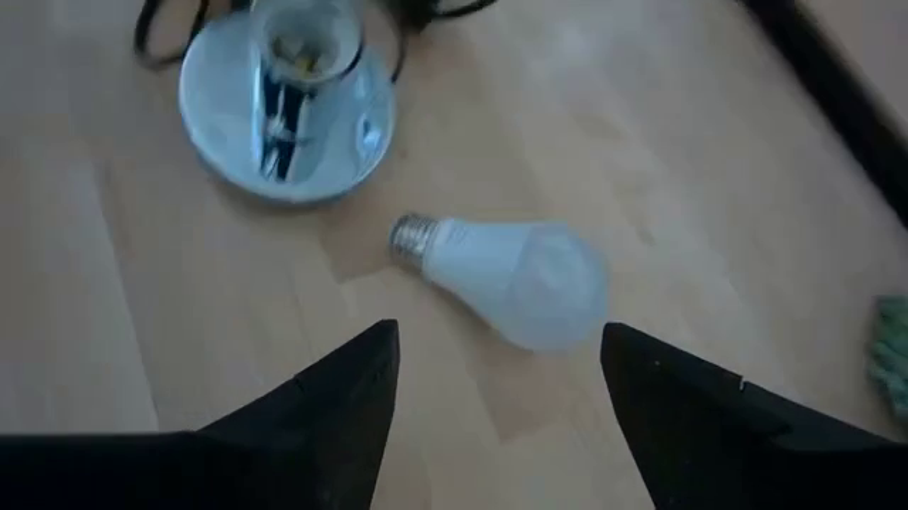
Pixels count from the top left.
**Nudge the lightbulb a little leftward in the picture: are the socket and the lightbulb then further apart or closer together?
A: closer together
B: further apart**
A

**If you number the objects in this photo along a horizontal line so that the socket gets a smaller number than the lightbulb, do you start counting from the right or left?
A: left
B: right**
A

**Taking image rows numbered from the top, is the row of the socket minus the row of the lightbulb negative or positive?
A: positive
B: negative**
B

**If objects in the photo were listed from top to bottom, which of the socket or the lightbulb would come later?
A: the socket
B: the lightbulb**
B

